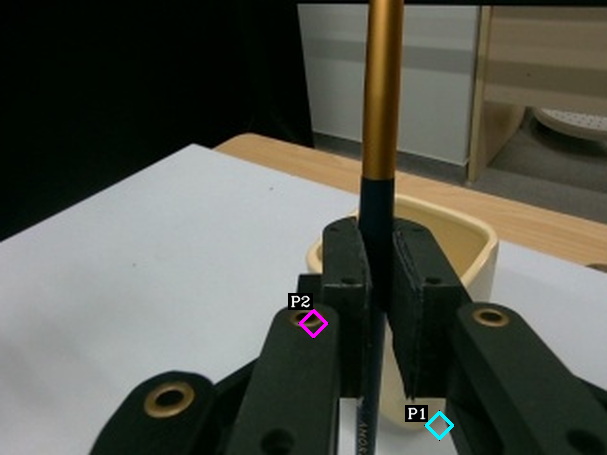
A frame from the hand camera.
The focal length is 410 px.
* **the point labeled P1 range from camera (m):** 0.237
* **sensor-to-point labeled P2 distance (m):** 0.069
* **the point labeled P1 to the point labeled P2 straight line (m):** 0.212
